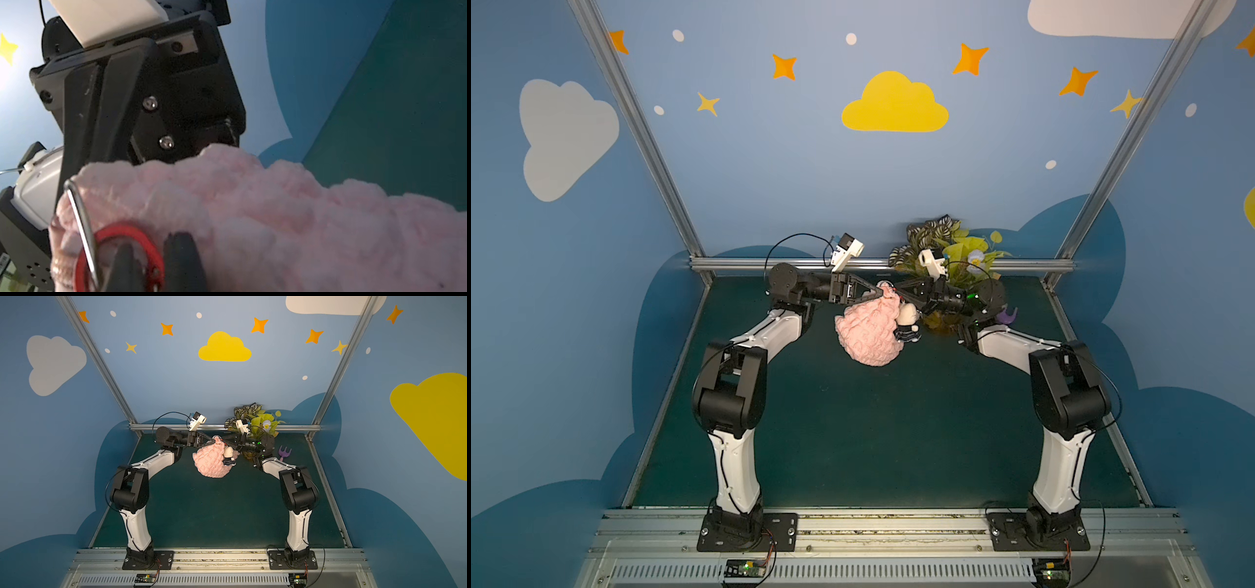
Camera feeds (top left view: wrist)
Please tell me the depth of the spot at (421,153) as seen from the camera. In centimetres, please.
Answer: 51.4 cm
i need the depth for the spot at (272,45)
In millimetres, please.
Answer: 702 mm
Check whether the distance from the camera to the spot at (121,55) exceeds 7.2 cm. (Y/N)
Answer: Y
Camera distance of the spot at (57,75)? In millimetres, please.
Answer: 182 mm
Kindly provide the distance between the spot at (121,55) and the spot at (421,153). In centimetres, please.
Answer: 43.6 cm
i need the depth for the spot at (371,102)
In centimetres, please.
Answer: 63.8 cm
